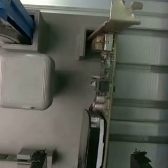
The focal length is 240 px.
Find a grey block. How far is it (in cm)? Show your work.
Location: (25, 81)
Edges: (23, 109), (26, 53)
Size in the image = √((26 − 23)² + (109 − 53)²) = 56 px
Physical size ≈ 2.9 cm
Depth = focal length × physical size / size in the image = 240 × 2.9 / 56 = 12.4 cm
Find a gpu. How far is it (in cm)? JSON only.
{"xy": [96, 151], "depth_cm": 18.6}
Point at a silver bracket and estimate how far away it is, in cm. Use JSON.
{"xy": [122, 18], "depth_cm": 14.0}
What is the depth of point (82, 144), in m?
0.211
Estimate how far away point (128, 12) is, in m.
0.140
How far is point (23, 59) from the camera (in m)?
0.120
